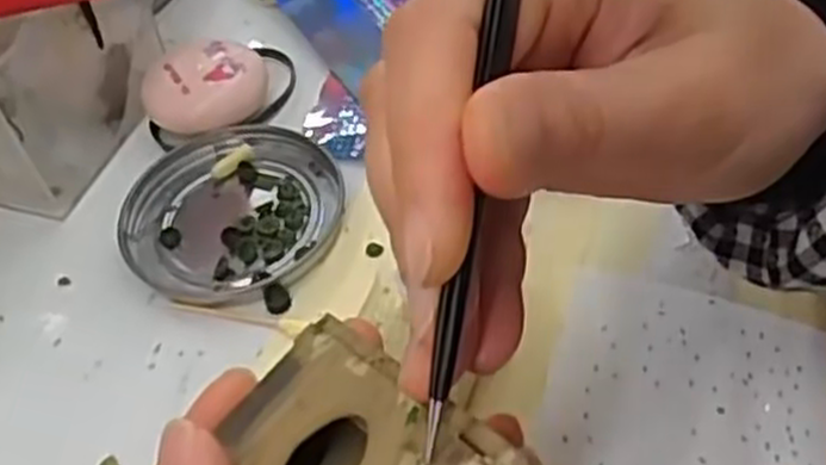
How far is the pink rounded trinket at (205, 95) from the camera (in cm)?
37.7
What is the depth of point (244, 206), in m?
0.339
